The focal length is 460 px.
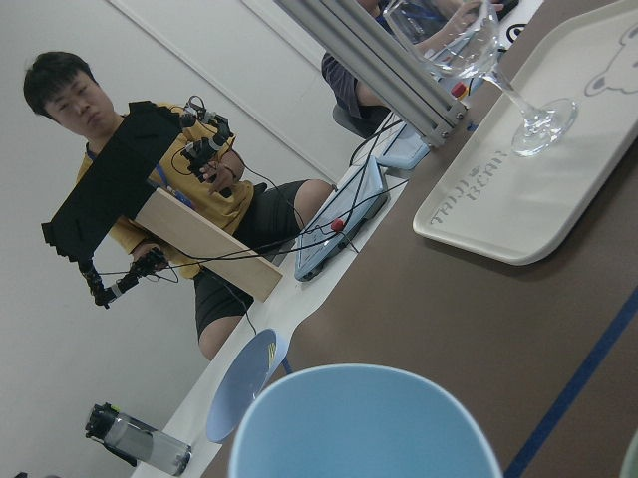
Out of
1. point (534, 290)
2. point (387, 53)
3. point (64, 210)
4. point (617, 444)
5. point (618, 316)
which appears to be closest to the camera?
point (617, 444)

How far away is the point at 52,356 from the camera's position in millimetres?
2285

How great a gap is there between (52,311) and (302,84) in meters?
1.696

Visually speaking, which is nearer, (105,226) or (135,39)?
(105,226)

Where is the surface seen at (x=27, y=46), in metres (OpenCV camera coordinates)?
(-1.325, -0.888, 2.090)

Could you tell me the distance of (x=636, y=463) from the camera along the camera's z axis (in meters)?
0.176

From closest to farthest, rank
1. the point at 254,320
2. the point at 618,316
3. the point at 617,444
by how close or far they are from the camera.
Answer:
the point at 617,444
the point at 618,316
the point at 254,320

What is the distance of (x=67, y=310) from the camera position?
2.277 m

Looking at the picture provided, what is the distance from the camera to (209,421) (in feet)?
2.524

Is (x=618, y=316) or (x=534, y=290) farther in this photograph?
(x=534, y=290)

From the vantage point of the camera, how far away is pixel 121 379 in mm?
2387

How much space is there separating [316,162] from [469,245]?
7.040 feet

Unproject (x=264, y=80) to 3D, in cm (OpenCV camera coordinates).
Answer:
(-28.2, -83.2, 238.5)

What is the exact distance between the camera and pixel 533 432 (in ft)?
0.929

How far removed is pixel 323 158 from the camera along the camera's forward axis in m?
2.533

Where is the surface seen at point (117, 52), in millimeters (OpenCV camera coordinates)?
(-957, -897, 2188)

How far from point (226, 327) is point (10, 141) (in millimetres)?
1544

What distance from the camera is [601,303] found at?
0.297m

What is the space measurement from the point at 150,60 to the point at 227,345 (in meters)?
1.600

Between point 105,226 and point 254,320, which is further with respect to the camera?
point 254,320

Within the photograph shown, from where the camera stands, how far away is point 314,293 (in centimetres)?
98.5

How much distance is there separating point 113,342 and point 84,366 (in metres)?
0.184

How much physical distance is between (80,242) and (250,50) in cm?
158.5
